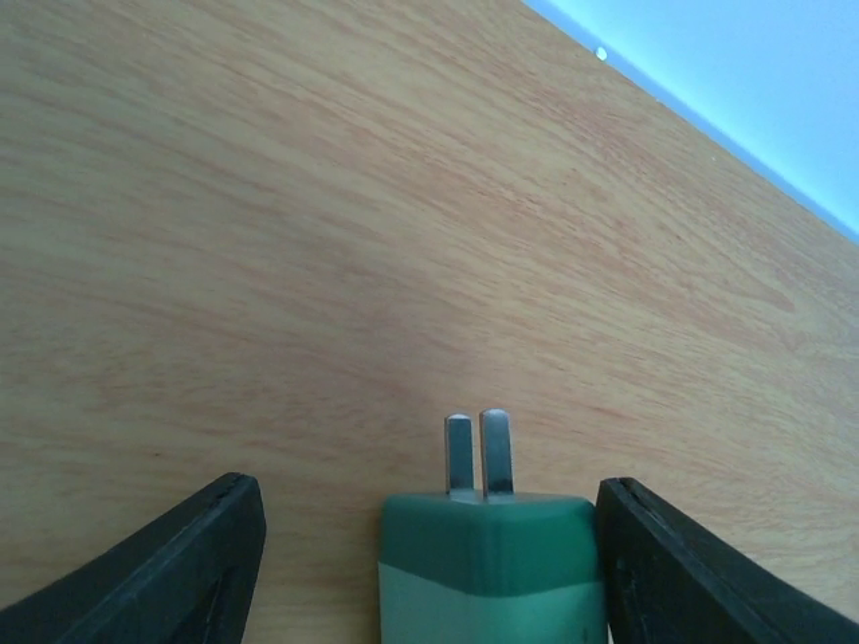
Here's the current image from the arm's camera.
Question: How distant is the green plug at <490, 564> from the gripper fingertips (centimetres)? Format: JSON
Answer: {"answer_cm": 2.0}

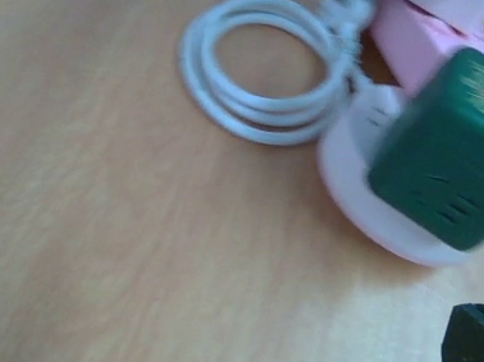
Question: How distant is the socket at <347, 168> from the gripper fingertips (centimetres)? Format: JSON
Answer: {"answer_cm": 16.5}

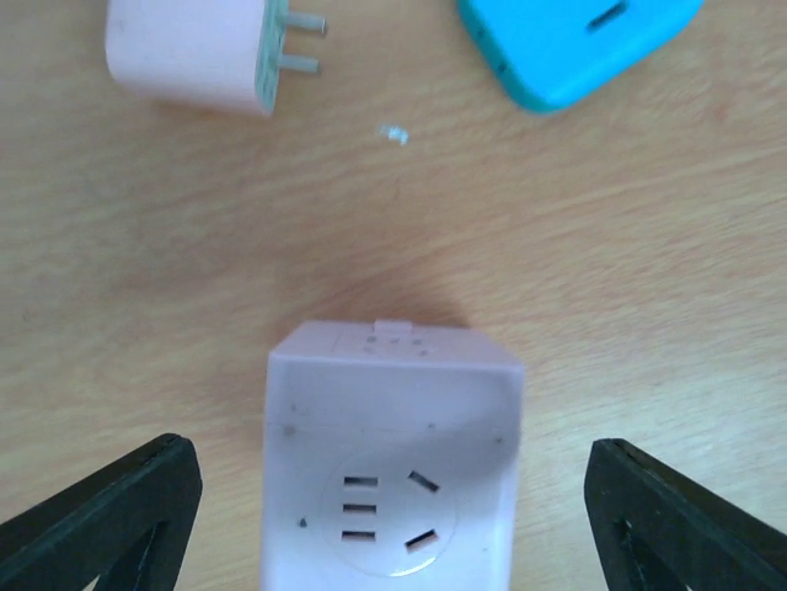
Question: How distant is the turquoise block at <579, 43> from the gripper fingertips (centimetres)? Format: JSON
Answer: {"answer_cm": 13.3}

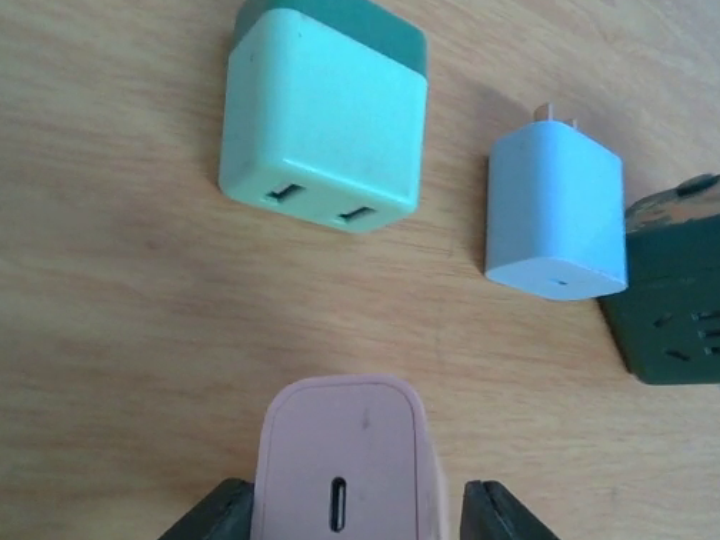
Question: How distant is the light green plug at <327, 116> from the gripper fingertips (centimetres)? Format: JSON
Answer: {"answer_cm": 7.5}

